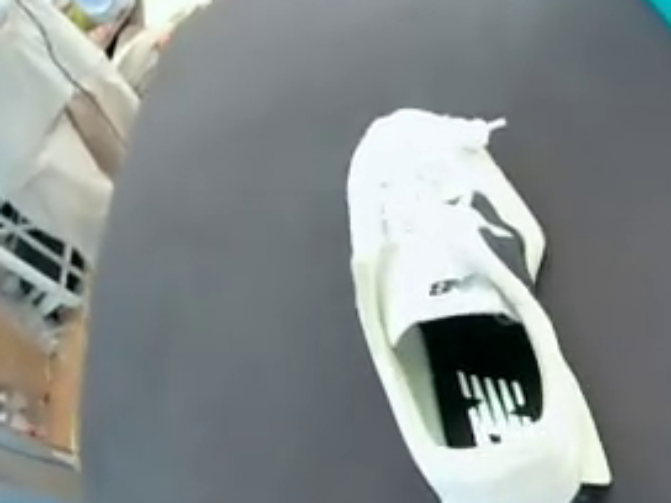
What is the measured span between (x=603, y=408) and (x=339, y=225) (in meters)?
0.239

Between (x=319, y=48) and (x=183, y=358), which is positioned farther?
(x=319, y=48)

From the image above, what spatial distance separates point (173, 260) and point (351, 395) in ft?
0.841

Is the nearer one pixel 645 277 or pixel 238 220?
pixel 645 277

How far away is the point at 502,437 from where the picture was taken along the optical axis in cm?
22.9

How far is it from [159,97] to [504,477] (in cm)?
72.2

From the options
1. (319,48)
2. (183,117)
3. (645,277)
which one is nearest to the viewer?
(645,277)

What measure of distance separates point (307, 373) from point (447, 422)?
0.130 metres

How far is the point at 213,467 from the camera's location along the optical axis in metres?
0.357

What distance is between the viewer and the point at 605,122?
0.344 metres

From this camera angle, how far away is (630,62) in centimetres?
36.6

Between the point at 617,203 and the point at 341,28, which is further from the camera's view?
the point at 341,28

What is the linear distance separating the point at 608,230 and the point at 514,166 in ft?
0.291

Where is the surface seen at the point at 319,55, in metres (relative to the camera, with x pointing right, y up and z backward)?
(-0.034, 0.219, -0.566)

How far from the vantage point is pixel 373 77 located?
0.494 meters

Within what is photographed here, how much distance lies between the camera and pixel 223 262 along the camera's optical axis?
1.495 ft

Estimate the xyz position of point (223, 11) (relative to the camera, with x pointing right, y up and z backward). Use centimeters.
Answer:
(-22.4, 40.3, -81.1)

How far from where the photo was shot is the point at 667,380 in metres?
0.234

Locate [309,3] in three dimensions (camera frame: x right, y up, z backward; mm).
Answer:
(-64, 337, -665)

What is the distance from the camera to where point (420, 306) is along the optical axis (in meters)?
0.228

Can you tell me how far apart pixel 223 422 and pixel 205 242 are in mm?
176

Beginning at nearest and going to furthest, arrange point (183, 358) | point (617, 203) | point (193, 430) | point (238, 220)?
1. point (617, 203)
2. point (193, 430)
3. point (183, 358)
4. point (238, 220)

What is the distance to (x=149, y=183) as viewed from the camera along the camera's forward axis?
603 mm
